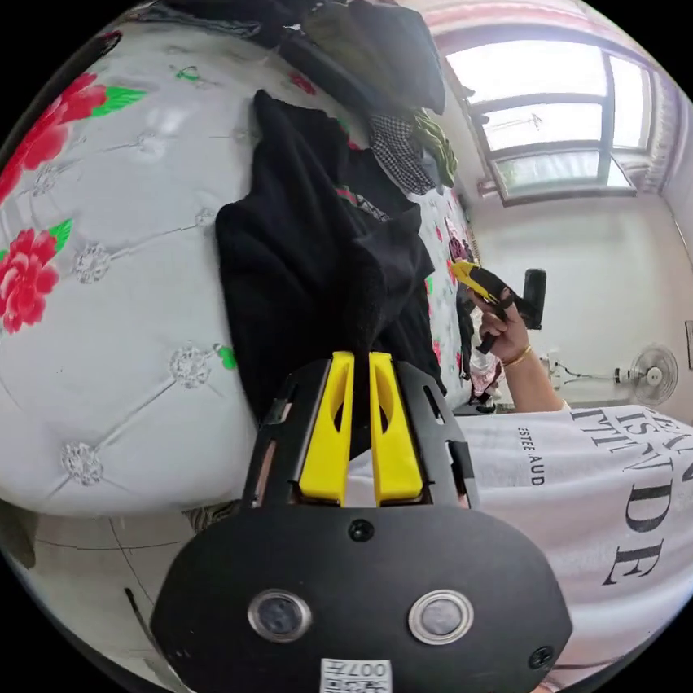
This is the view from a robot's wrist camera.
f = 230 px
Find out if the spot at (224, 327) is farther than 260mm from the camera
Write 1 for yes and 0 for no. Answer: 0
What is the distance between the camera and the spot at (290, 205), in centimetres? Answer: 25.1cm.
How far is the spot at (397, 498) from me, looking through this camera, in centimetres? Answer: 5.9cm.
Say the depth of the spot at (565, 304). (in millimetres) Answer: 1474mm.
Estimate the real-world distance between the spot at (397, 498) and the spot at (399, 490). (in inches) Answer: 0.1in.
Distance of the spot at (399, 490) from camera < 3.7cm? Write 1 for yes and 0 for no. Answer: 0
